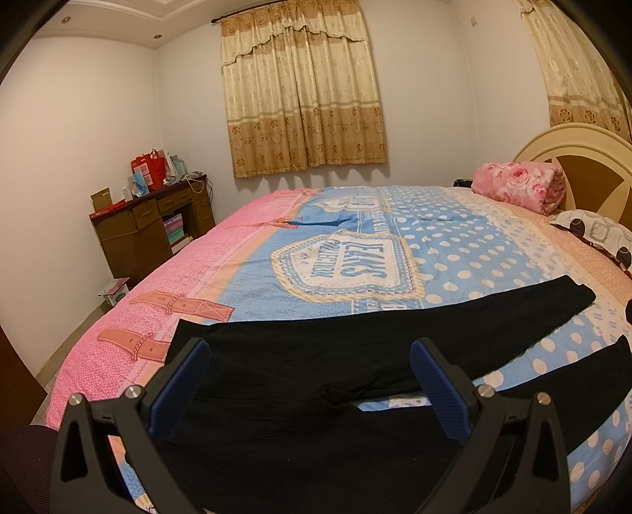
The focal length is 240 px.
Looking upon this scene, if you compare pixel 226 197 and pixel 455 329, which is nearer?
pixel 455 329

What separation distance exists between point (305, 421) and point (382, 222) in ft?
2.237

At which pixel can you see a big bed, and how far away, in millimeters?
[454, 245], 548 millimeters

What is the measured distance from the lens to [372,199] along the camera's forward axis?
41.58 inches

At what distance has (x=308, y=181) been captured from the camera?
2.242 meters

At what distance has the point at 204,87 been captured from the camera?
1846 mm

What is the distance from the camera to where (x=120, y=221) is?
4.495ft

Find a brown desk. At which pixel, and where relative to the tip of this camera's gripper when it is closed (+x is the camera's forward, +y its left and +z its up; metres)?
(152,225), offset (1.429, 1.201, 0.375)

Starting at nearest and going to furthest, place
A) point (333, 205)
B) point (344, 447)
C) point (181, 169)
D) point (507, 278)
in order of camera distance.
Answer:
point (344, 447) → point (507, 278) → point (333, 205) → point (181, 169)

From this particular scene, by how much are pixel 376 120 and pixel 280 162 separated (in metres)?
0.983

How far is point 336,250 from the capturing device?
1.967 ft

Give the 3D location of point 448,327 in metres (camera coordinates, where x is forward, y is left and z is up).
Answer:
(0.318, -0.214, -0.087)

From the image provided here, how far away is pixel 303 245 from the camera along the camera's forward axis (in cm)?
64.3

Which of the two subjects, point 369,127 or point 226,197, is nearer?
point 369,127

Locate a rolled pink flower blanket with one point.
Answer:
[520, 188]

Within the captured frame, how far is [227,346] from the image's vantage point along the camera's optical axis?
0.333 m

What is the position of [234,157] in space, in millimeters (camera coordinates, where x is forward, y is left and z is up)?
(2135, 739, 1122)

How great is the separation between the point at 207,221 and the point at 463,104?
2895 millimetres

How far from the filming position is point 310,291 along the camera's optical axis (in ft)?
1.502

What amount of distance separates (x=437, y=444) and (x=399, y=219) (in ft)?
2.367
